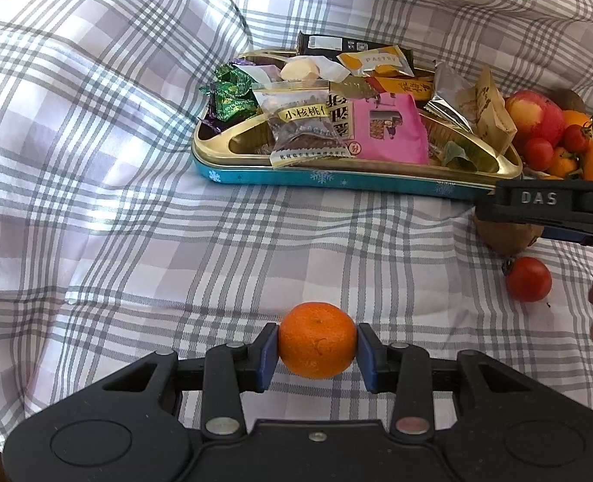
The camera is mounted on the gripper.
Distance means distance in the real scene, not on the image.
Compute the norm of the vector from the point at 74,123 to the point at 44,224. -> 8 cm.
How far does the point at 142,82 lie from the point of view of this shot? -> 24 cm.
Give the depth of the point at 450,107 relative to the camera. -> 25 cm.
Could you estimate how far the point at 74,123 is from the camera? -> 20 cm.
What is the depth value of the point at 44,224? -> 20 cm.
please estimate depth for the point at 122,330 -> 19 cm.
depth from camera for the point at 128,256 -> 22 cm.
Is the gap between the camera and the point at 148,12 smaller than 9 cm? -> No.
